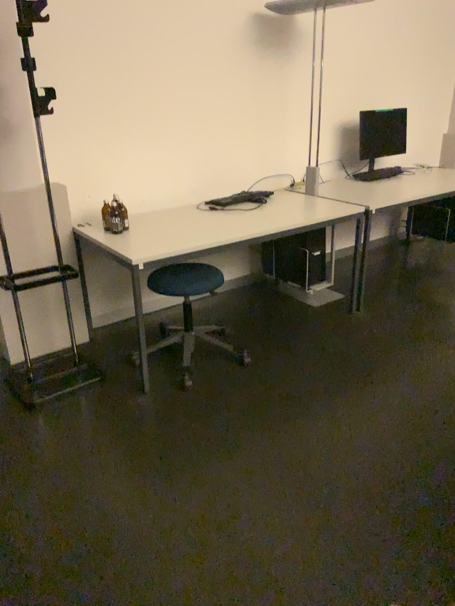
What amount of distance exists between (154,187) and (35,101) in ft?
3.08

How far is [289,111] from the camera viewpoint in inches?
147

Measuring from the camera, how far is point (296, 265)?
11.9 feet

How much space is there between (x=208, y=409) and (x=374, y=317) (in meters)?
1.44

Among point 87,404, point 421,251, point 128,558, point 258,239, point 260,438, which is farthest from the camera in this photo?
point 421,251

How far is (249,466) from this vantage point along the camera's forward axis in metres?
2.06

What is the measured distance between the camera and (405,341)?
9.91 ft

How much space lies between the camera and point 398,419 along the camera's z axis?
2.33 meters

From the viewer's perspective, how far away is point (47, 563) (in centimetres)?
167

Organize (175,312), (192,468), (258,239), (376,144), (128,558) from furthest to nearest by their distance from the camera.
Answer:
1. (376,144)
2. (175,312)
3. (258,239)
4. (192,468)
5. (128,558)

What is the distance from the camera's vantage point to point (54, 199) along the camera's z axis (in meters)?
2.83

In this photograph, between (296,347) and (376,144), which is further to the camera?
(376,144)

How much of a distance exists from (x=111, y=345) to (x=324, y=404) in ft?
4.37

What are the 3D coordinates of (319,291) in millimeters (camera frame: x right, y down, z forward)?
(659, -37, 3559)

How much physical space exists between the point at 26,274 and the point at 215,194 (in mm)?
1433

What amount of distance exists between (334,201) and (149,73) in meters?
1.41

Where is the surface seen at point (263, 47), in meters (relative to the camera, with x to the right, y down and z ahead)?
(0.25, -1.69, 3.42)

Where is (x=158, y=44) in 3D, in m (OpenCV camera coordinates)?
(-0.40, -1.50, 3.00)

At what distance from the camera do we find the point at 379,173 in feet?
13.5

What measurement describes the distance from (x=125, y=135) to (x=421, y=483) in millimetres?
2446

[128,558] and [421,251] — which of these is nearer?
[128,558]

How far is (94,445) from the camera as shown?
2.20m
